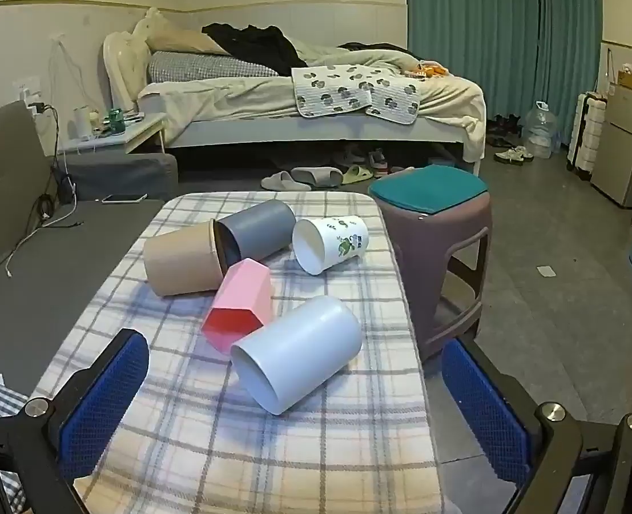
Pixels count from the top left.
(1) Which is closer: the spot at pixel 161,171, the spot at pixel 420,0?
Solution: I'd say the spot at pixel 161,171.
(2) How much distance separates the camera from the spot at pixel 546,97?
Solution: 289 cm, roughly.
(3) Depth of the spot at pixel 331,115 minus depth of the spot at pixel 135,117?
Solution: Approximately 28 cm.
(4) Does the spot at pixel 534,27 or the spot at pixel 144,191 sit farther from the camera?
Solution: It would be the spot at pixel 534,27.
